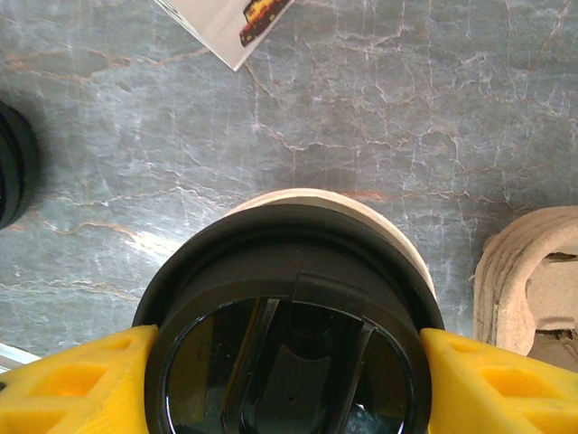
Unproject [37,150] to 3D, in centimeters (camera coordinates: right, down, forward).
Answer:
(-15.5, -3.9, 21.2)

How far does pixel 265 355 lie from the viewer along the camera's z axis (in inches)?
3.27

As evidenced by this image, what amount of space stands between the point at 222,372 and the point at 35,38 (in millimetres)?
232

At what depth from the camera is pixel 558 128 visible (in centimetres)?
20.5

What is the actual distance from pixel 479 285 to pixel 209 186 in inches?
6.34

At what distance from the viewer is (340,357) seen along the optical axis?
0.083 m

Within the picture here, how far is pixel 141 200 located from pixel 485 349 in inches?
8.01

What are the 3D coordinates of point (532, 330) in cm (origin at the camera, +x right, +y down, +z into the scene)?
(11.0, 5.3, 16.0)

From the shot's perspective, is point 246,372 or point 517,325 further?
point 517,325

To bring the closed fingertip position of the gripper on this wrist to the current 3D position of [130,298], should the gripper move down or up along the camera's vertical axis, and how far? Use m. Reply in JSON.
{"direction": "down", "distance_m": 0.021}

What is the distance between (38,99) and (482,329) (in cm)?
28.5

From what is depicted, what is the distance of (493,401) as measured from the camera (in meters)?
0.061

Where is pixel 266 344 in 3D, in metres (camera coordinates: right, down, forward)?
(-0.006, 0.030, 0.082)

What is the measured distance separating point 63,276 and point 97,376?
201 millimetres

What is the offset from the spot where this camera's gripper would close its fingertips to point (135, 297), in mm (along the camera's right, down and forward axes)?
(-104, 20, 140)

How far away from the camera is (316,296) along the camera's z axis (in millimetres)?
73

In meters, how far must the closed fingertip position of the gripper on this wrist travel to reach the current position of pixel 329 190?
0.134

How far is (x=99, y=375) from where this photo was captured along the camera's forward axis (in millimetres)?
68

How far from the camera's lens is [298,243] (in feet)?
0.286

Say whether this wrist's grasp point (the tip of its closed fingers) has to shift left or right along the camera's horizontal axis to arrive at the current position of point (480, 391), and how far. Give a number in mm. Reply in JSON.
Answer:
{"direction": "right", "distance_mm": 34}

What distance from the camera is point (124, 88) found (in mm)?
211

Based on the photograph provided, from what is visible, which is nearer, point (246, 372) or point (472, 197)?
point (246, 372)

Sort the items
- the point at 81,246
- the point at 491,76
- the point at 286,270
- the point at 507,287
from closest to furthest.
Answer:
1. the point at 286,270
2. the point at 507,287
3. the point at 491,76
4. the point at 81,246

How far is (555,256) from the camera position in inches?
7.50

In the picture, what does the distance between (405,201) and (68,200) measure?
0.697 ft

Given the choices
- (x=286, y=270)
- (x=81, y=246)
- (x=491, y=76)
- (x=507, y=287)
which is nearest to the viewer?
(x=286, y=270)

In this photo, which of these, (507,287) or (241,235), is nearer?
(241,235)
